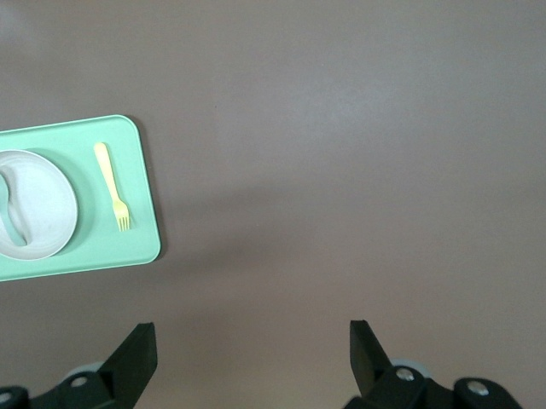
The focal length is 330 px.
camera to the tray at <128, 247> distance pls
[meters] Just the number.
=> 0.600
How far does the tray at <128, 247> sit from the surface at <204, 37> in meters? Just the number.
=> 0.388
what is distance of the surface at <324, 354> to the camera
[meters] Just the number.
=> 0.627
The surface at <388, 34> further away than the surface at <323, 328>?
=> No
Compute the depth of the surface at <204, 37> in camera coordinates. [meters] Just the number.
=> 0.538
